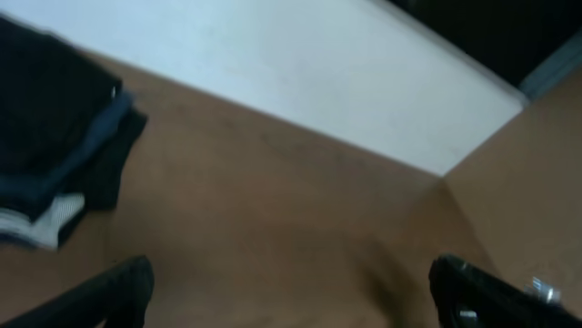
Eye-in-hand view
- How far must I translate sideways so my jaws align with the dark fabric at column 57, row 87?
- Left: 302 millimeters.
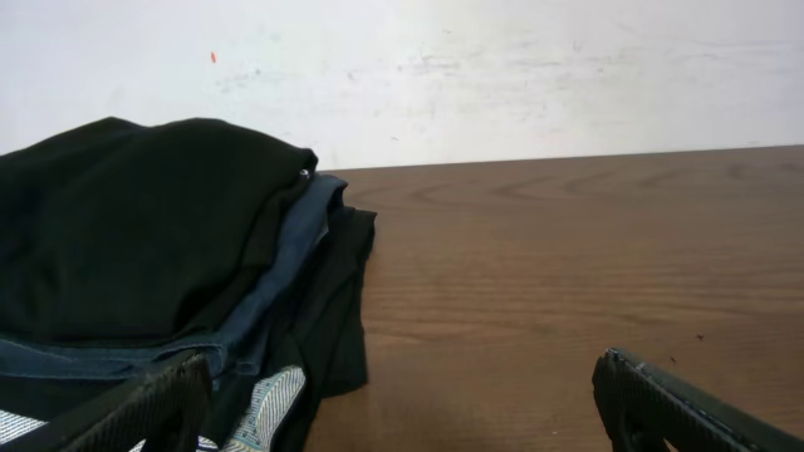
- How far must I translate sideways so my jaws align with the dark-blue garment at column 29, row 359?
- Left: 200 millimeters.
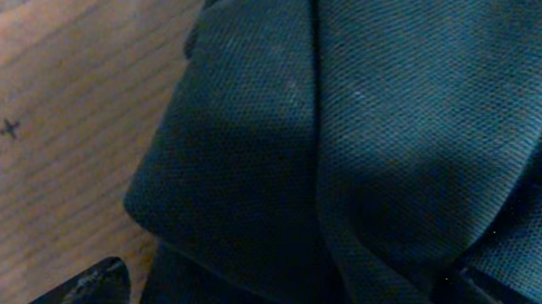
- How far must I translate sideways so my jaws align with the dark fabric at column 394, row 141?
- Right: 24 millimeters.
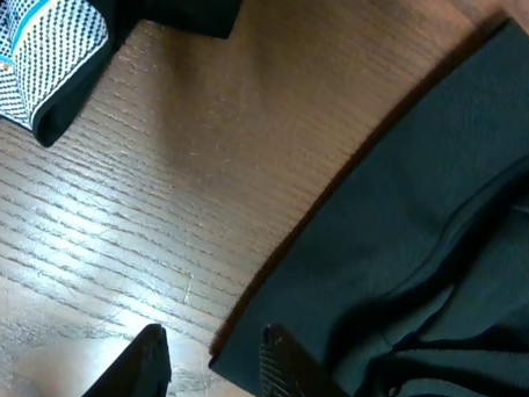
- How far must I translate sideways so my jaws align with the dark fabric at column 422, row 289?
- Right: 106 millimeters.
